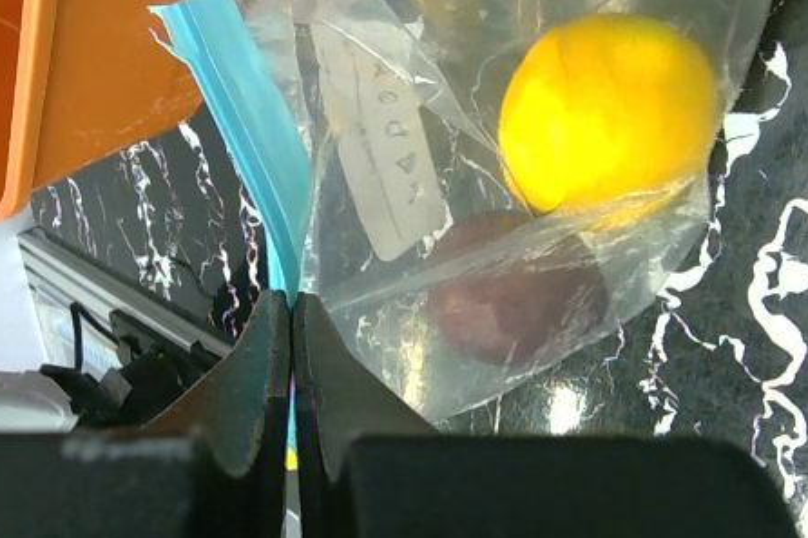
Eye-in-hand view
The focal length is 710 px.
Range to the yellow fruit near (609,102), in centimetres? 21.9
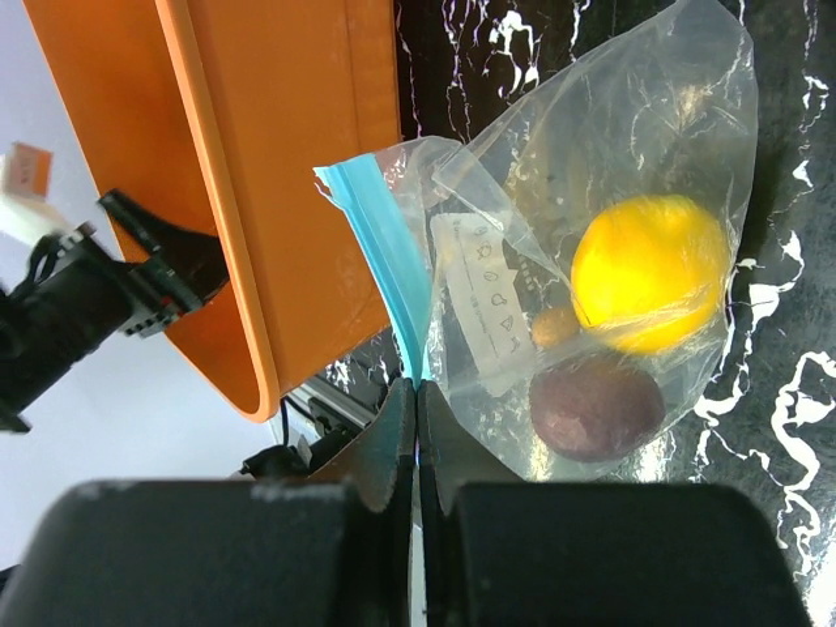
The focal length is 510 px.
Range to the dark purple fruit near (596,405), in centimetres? 23.7
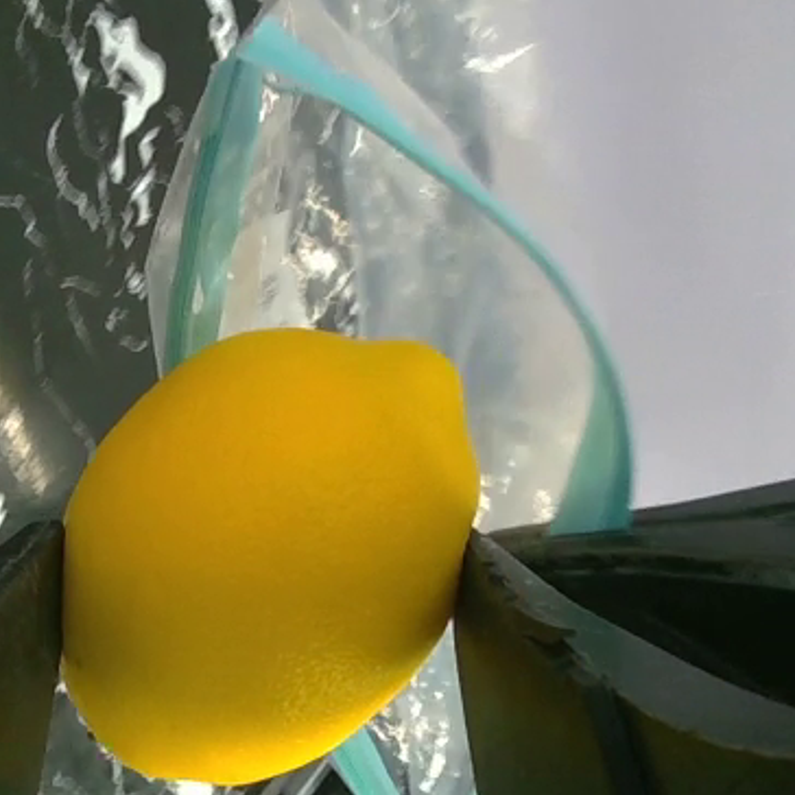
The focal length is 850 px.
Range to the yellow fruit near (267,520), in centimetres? 12.3
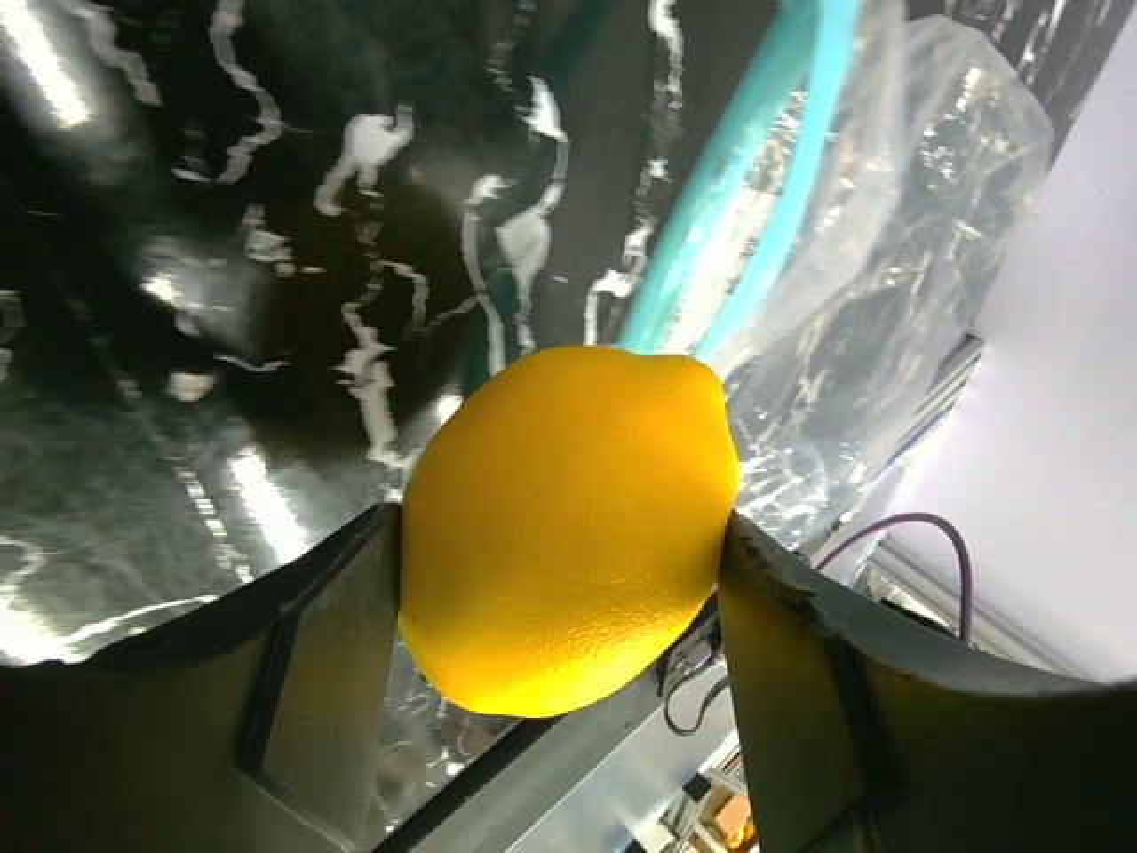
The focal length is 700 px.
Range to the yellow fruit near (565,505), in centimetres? 12.1
